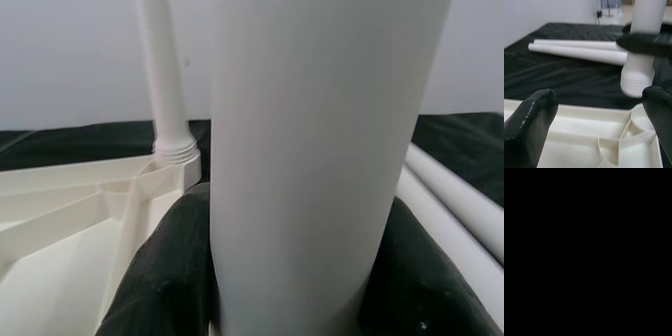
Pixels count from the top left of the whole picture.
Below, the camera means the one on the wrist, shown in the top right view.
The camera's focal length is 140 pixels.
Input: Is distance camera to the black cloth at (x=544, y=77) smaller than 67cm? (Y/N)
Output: Y
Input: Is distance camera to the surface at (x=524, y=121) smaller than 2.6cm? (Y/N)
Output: N
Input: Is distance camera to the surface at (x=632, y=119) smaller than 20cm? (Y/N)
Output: N
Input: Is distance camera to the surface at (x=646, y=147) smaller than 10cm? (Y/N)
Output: N
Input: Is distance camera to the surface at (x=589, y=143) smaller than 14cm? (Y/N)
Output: N
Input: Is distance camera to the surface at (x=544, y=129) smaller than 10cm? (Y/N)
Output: Y
